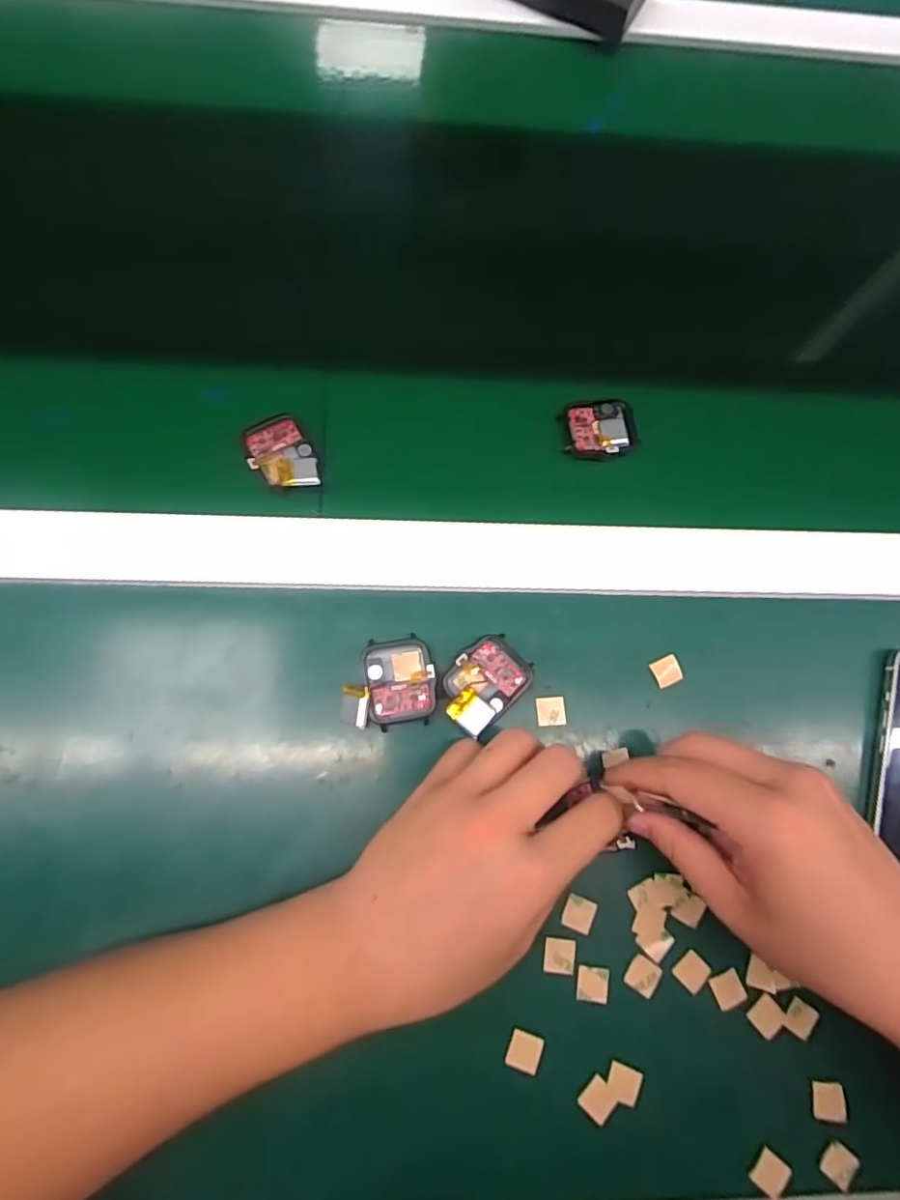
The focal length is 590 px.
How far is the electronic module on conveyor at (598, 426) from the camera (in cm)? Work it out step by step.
Edges: (564, 431), (636, 431)
Real size ≈ 4.5 cm
Apparent size = 636 − 564 = 72 px
Distance = focal length × real size / apparent size = 590 × 4.5 / 72 = 36.9 cm
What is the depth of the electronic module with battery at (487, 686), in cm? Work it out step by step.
Edges: (514, 650), (448, 717)
Real size ≈ 5.1 cm
Apparent size = √((514 − 448)² + (717 − 650)²) = 94 px
Distance = focal length × real size / apparent size = 590 × 5.1 / 94 = 32.0 cm
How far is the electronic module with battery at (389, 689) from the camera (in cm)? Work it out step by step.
Edges: (384, 642), (384, 731)
Real size ≈ 4.8 cm
Apparent size = 731 − 642 = 89 px
Distance = focal length × real size / apparent size = 590 × 4.8 / 89 = 31.8 cm
